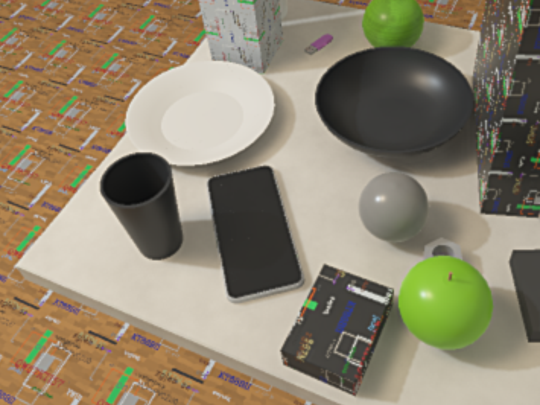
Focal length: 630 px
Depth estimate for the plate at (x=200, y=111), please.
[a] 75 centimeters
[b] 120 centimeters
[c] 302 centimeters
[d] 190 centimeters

a

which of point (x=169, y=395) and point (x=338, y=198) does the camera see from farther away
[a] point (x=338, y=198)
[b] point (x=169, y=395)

b

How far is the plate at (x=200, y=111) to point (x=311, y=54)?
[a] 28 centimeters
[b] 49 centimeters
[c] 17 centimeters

c

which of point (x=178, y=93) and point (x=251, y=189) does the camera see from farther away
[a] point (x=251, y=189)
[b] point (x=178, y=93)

b

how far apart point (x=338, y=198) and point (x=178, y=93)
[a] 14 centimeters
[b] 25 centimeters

b

